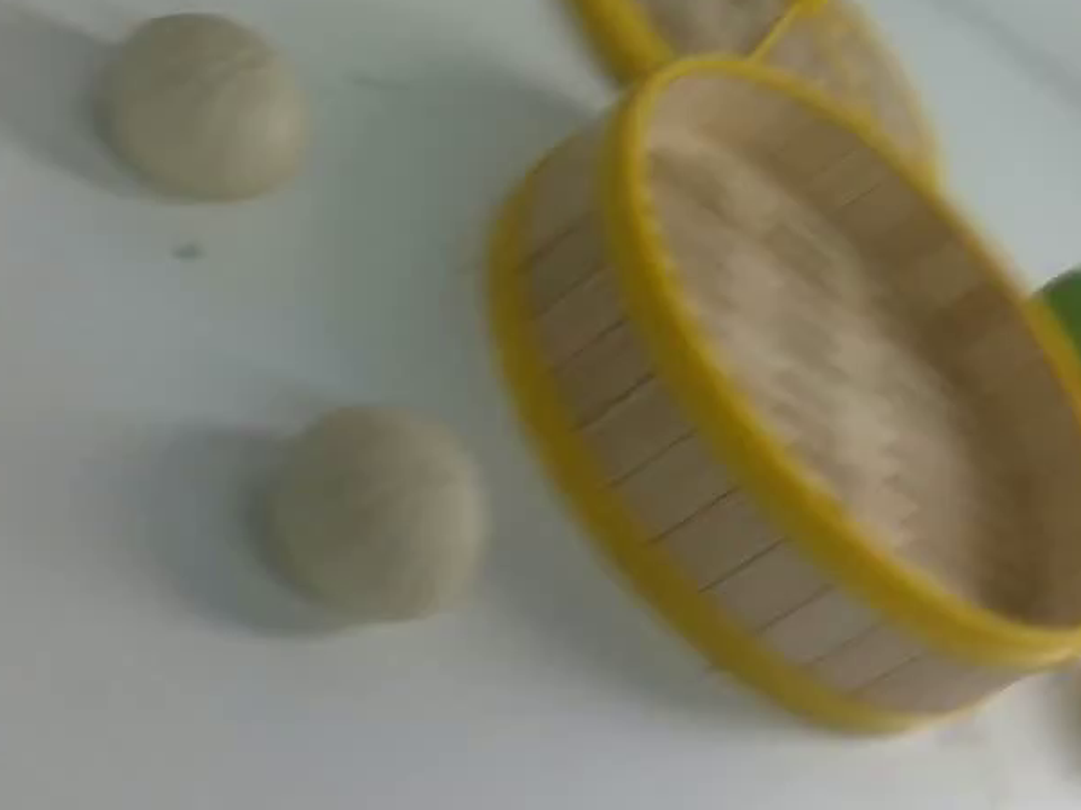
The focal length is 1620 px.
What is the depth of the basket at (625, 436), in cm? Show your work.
Actual size ~ 19.1 cm
Opposite edges: (602, 123), (1006, 686)
Size in pixels = sqrt((1006 - 602)**2 + (686 - 123)**2) = 693 px
Depth = focal length * actual size / size in pixels = 1620 * 19.1 / 693 = 44.6 cm
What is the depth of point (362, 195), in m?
0.48
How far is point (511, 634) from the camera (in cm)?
41.9
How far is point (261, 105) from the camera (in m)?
0.41
